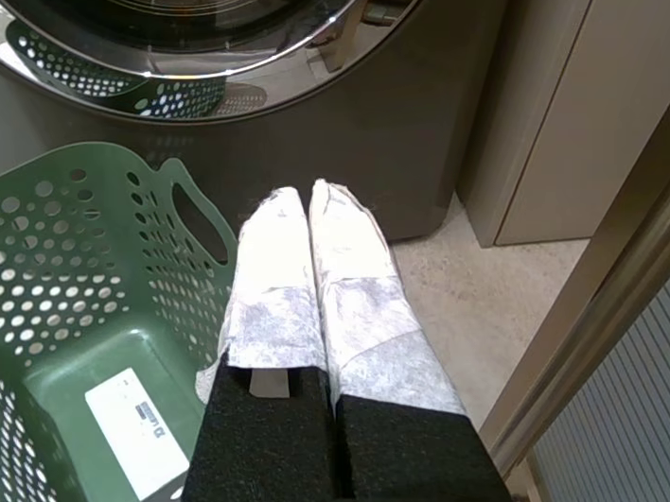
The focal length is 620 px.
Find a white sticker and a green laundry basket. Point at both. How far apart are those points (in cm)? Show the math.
White sticker: pixel (137, 434), depth: about 73.7 cm
Green laundry basket: pixel (58, 287), depth: about 74.3 cm
Difference in the image plane: about 20.0 cm
Depth difference = 74.3 - 73.7 = 0.6 cm
Total distance = sqrt(difference in the image plane^2 + depth difference^2) = sqrt(20.0^2 + 0.6^2) = 20.0 cm
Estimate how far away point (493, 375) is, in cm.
76.3
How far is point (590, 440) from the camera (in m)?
0.475
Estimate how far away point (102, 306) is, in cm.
79.8
